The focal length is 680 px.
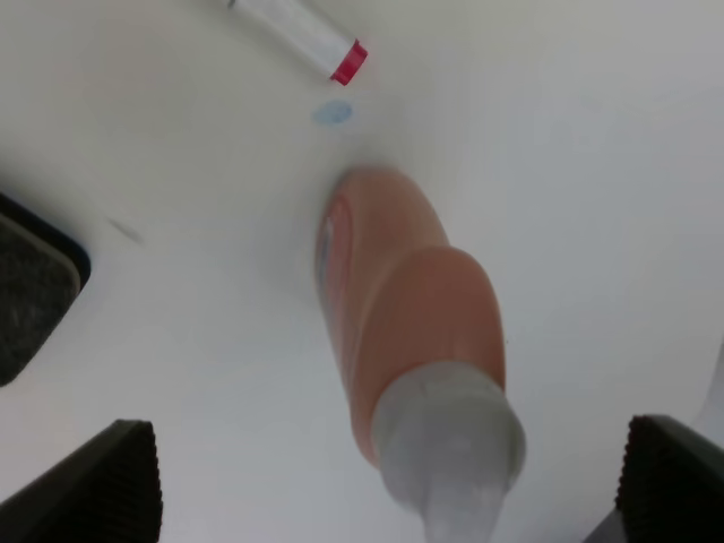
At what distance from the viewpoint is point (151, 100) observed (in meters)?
0.195

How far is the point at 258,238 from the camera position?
0.707 ft

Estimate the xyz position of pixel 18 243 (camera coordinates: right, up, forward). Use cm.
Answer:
(-9.6, 0.9, 19.0)

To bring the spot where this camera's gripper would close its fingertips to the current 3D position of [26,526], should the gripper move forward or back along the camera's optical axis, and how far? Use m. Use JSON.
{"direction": "back", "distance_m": 0.038}

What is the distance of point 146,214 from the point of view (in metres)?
0.207

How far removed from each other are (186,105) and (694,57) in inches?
6.18

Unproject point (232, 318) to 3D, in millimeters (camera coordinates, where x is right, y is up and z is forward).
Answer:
(-44, -14, 225)

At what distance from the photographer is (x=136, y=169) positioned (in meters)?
0.201

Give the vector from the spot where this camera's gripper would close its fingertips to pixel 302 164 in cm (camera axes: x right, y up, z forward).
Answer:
(-2.3, 6.4, 8.5)

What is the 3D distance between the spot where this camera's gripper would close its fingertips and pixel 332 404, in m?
0.122

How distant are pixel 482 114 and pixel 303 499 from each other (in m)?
0.153

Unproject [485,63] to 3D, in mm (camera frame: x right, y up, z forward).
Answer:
(35, 63, 206)

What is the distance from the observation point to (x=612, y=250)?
23.9 cm

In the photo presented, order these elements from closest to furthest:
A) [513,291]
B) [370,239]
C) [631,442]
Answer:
[631,442] < [370,239] < [513,291]

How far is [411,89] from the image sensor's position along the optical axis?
0.205 metres

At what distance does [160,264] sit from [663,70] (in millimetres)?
169

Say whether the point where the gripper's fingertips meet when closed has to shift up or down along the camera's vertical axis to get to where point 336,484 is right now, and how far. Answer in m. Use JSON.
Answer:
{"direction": "down", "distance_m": 0.048}

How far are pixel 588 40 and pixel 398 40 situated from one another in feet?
0.193

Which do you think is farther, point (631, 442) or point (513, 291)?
point (513, 291)

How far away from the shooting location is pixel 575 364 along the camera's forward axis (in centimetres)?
25.6

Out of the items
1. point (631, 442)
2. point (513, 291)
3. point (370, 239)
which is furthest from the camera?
point (513, 291)

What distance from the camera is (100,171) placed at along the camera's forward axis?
20.0 cm

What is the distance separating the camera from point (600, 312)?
24.8 cm

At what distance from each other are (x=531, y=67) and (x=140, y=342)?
0.149 m

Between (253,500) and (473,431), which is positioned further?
(253,500)

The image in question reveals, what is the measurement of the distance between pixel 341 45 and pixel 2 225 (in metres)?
0.104
